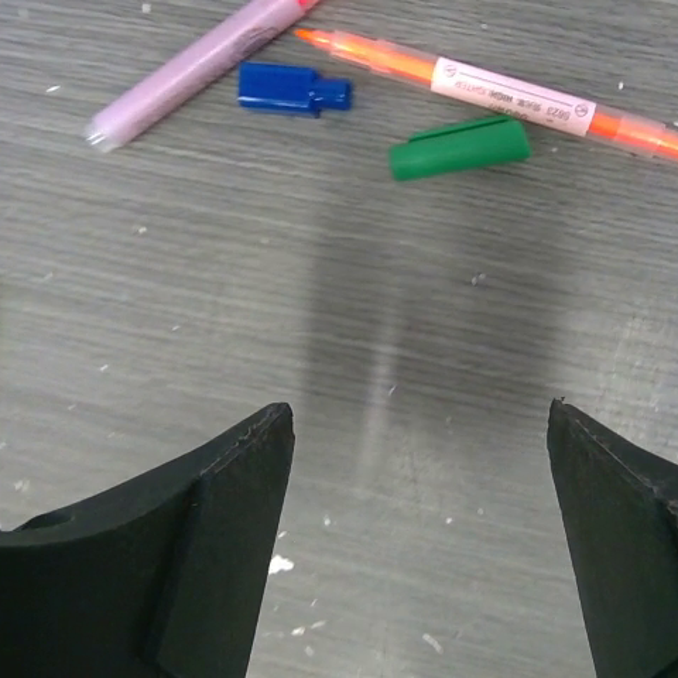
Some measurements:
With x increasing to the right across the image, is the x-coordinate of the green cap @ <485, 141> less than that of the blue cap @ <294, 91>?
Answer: no
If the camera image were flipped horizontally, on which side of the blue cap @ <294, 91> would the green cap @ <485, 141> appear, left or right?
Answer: left
